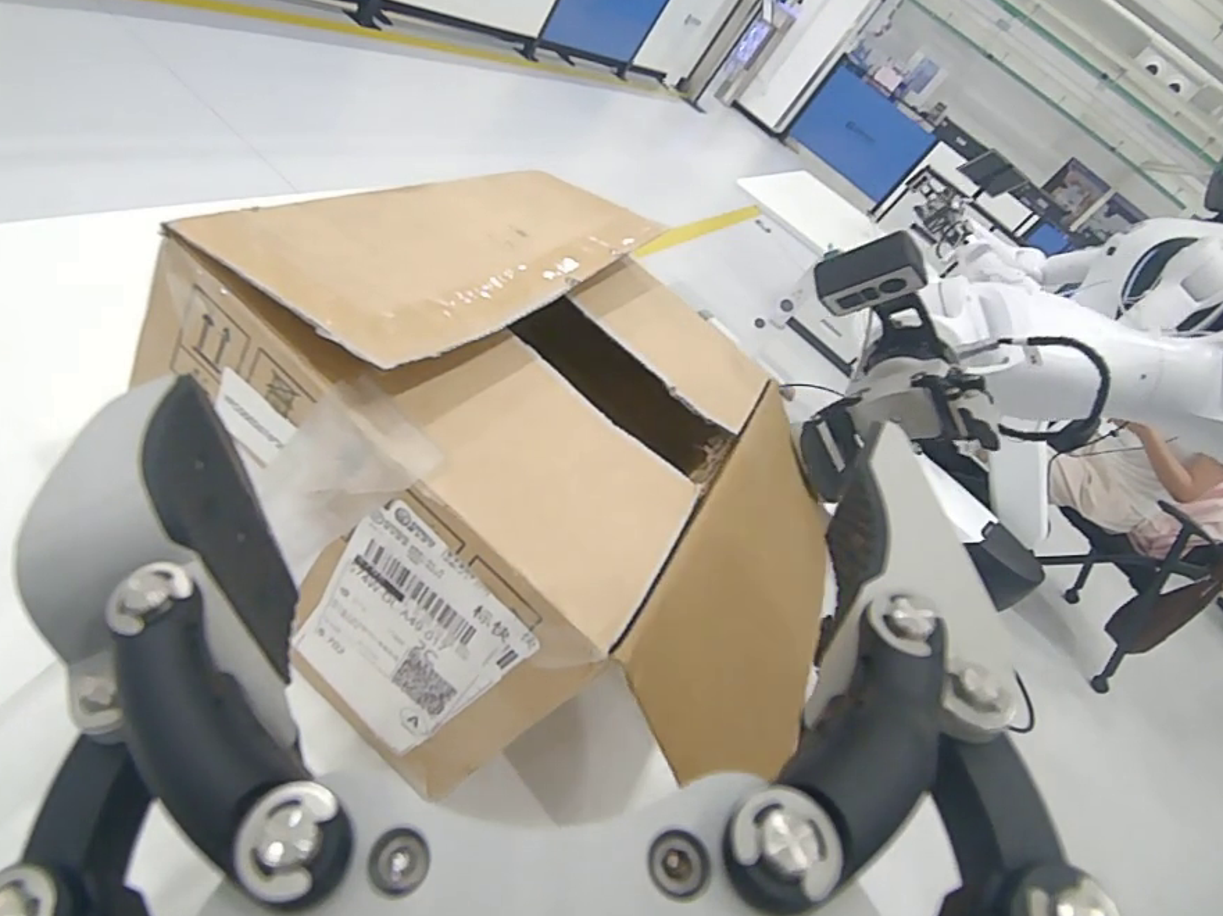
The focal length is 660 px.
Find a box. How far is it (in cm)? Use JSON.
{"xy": [607, 500], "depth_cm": 26.9}
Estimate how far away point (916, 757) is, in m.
0.068
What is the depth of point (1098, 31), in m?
5.187
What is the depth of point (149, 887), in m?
0.235
